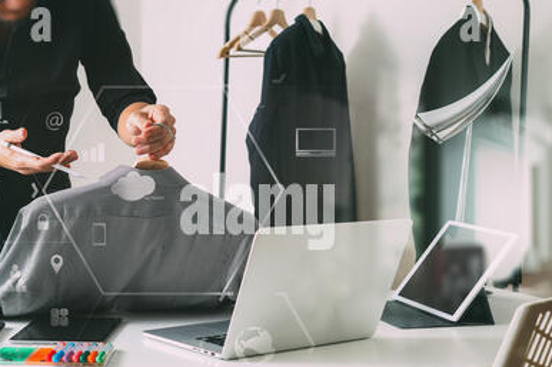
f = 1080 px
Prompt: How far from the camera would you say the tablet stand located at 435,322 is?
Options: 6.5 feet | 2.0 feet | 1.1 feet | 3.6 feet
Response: 6.5 feet

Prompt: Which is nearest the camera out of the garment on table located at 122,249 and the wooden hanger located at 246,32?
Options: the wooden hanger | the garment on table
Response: the garment on table

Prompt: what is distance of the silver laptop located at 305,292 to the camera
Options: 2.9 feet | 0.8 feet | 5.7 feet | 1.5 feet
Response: 5.7 feet

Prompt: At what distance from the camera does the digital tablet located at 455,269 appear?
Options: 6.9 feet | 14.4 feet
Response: 6.9 feet

